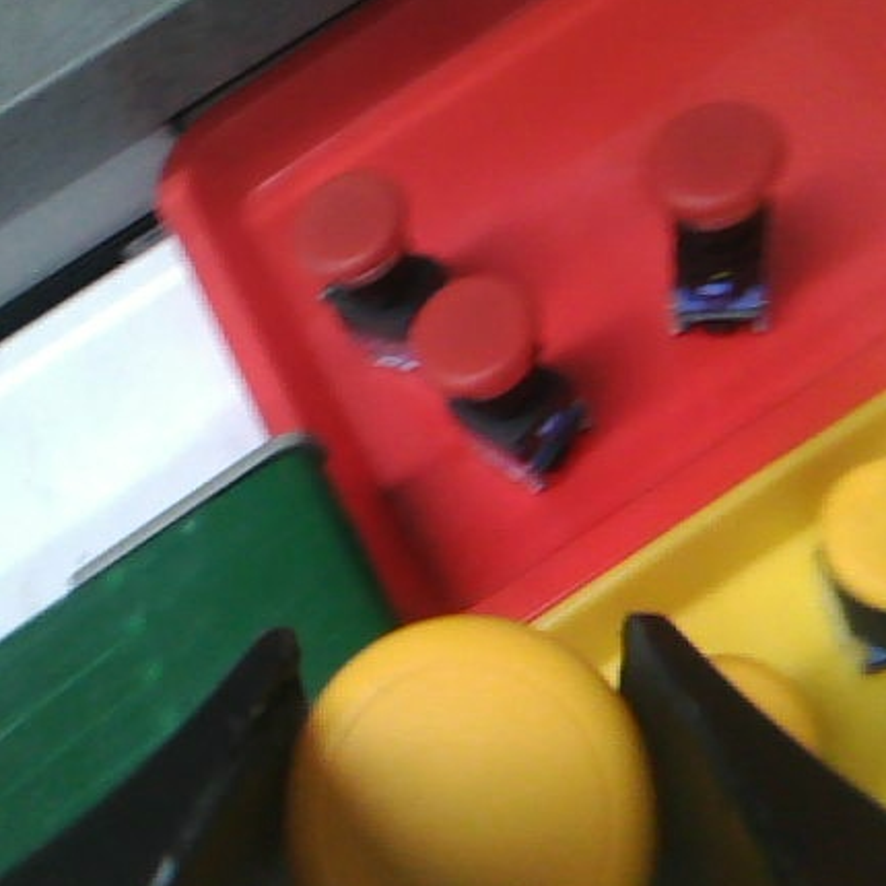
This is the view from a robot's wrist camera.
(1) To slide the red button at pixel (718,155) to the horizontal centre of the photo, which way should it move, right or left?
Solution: left
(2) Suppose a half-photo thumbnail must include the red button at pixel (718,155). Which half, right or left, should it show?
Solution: right
